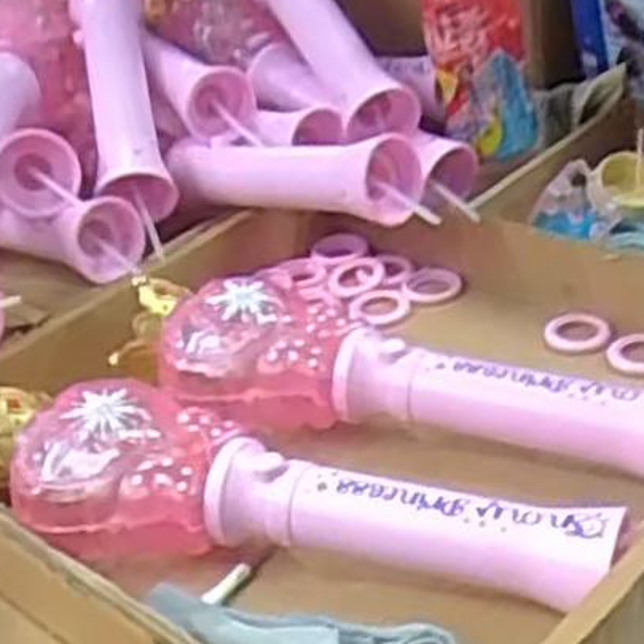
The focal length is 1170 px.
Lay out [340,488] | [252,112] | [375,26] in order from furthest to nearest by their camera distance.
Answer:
[375,26], [252,112], [340,488]

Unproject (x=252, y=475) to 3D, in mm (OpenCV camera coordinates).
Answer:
(-31, 68, 517)

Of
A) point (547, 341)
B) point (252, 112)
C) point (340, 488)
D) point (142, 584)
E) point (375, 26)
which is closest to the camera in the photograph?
point (340, 488)

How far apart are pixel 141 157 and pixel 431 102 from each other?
0.696 feet

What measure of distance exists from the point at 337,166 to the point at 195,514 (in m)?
0.24

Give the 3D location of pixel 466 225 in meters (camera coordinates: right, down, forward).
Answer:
(0.089, -0.059, 0.720)

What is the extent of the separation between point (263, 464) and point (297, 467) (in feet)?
0.05

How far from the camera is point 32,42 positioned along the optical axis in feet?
2.59

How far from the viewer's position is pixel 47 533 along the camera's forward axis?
1.757ft

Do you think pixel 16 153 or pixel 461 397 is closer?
pixel 461 397

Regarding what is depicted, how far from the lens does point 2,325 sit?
0.64 meters

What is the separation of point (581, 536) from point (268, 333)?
215 mm

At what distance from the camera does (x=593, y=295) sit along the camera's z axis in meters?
0.68

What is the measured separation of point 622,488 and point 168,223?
1.121 ft

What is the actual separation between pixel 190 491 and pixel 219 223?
0.830 ft

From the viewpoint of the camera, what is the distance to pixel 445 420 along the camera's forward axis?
22.81 inches

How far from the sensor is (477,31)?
2.396 ft

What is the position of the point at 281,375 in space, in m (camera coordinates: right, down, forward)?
(-0.020, 0.027, 0.589)

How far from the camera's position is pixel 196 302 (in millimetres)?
615

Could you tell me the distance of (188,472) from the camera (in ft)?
1.71

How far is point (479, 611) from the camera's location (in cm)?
50.3

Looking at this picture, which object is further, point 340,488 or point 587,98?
point 587,98

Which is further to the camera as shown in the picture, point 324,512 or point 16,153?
point 16,153
